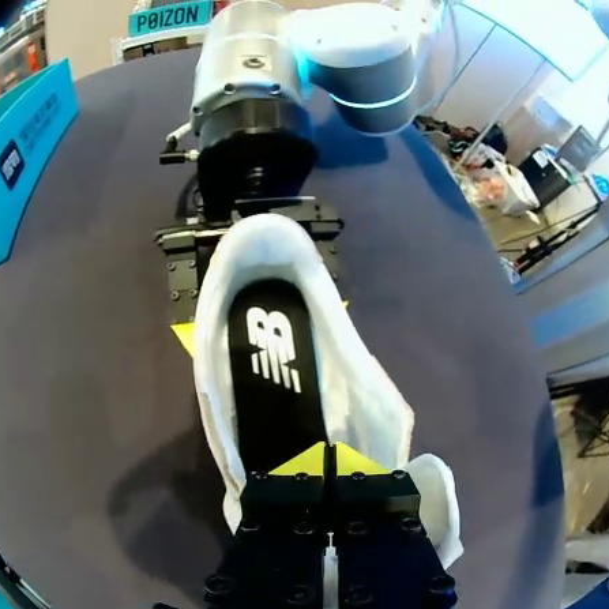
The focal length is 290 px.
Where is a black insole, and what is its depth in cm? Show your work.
Pixel: (281, 421)
Edge pixels: (233, 380), (315, 368)
Apparent size = sqrt((315 - 233)**2 + (380 - 368)**2) = 83 px
True size ~ 5.4 cm
Distance from the camera = focal length * true size / apparent size = 290 * 5.4 / 83 = 18.9 cm
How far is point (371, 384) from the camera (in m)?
0.139
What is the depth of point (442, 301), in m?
0.291
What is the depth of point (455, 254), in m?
0.324
